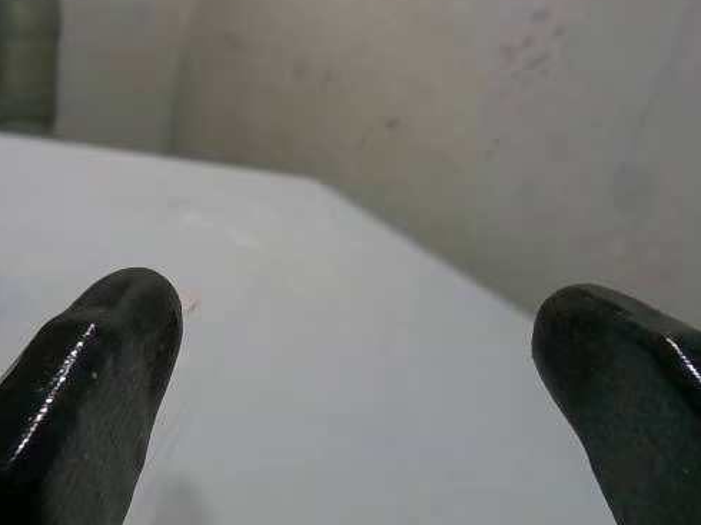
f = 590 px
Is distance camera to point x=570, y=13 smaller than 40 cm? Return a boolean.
false

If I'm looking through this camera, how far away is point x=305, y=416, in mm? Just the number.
308

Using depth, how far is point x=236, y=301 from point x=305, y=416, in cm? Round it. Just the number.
13

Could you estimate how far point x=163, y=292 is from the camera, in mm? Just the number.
95

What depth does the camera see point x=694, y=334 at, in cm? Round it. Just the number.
8

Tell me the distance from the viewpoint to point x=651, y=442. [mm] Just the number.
75

